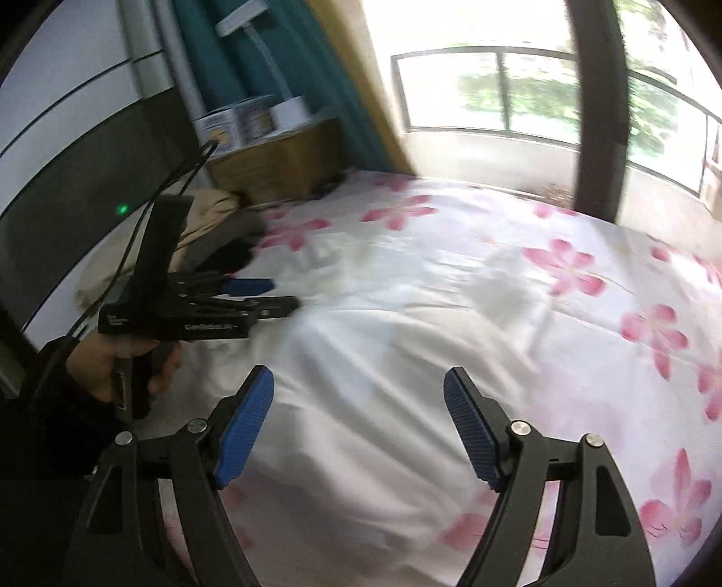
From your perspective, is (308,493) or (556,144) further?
(556,144)

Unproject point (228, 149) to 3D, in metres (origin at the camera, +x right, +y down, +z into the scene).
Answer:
(-0.286, -0.326, 0.496)

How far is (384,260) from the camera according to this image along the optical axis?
0.312 m

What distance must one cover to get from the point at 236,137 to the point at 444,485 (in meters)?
0.646

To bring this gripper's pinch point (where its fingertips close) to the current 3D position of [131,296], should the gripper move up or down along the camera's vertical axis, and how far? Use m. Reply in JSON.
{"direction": "up", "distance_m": 0.038}

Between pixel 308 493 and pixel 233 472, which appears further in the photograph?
pixel 308 493

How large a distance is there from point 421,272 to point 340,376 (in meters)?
0.140

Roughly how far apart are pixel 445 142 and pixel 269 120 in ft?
4.955

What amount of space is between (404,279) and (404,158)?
28.1cm

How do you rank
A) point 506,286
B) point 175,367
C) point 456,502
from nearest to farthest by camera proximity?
point 456,502, point 175,367, point 506,286

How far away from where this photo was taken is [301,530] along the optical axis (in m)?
0.128

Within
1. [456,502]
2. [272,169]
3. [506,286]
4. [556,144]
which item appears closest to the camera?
[456,502]

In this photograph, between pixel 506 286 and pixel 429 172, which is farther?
pixel 429 172

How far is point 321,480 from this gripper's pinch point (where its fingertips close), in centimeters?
9.2

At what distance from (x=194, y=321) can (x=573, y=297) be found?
325 millimetres

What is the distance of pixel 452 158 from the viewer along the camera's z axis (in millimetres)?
1682

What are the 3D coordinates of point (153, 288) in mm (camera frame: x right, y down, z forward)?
(-149, -8, 161)

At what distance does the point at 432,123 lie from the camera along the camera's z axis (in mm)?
1681

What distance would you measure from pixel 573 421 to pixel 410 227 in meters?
0.295

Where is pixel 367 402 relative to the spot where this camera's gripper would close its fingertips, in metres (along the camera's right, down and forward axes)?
(0.005, 0.041, 0.069)

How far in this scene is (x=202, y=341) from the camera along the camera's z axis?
0.922 ft

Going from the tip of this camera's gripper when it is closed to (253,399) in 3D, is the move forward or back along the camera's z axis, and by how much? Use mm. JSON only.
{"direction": "back", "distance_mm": 35}

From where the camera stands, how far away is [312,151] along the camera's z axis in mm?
462

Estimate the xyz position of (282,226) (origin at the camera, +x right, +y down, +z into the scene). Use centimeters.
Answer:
(-12.7, -12.0, 43.7)

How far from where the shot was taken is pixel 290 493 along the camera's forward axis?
149mm

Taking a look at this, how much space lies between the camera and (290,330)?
0.255m

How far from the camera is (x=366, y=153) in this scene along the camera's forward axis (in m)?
0.485
